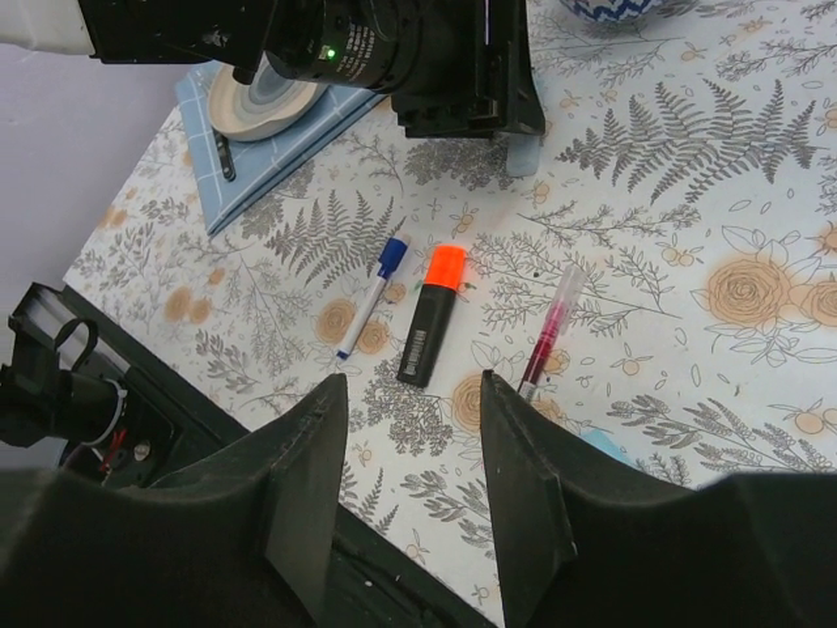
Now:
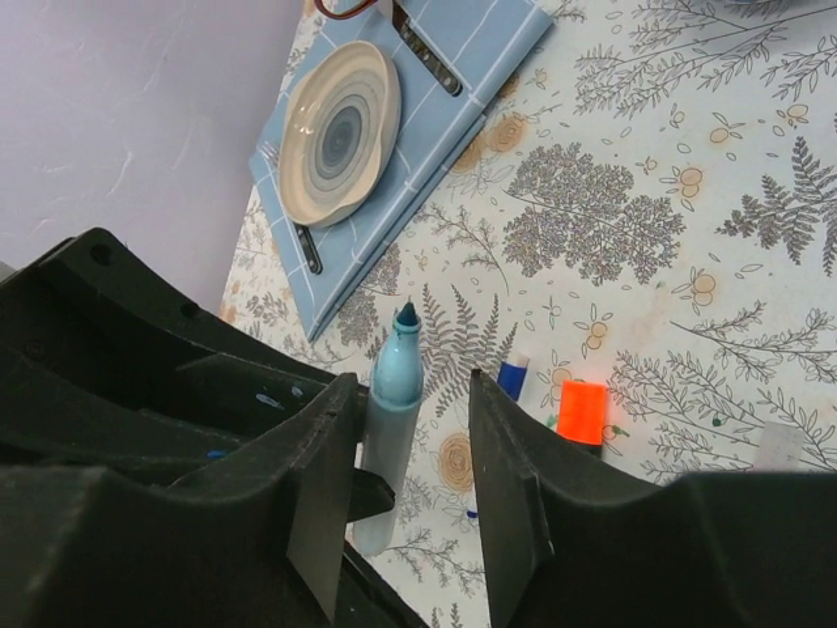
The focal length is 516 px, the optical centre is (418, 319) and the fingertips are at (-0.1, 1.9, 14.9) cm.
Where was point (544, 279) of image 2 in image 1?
[432, 186]
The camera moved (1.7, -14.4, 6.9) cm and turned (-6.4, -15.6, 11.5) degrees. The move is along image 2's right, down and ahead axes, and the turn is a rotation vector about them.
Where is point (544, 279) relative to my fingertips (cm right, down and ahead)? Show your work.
Match in image 1: (432, 186)
Lens distortion: small
Corrected for the turn = (432, 186) rotated by (6.4, 15.6, -11.5) degrees = (544, 101)
Parallax in y = 101 - 279 = -178 px
Pixels from centre = 101 - 319 = -218 px
Depth = (focal length * move down - pixels from centre * move ahead) / parallax = (516 * (-14.4) - (-218) * 6.9) / (-178) = (-7430.4 - (-1504.2)) / (-178) = -5926.2 / (-178) = 33.3 cm
Right of the camera = (x - centre x) * depth / focal length = (544 - 418) * 33.3 / 516 = 8.1 cm
Down from the camera = (y - centre y) * depth / focal length = (279 - 319) * 33.3 / 516 = -2.6 cm
Offset = (right, down, depth) - fingertips = (8.1, -2.6, 33.3) - (-0.1, 1.9, 14.9) = (8.2, -4.5, 18.4) cm
Between the fingers? no
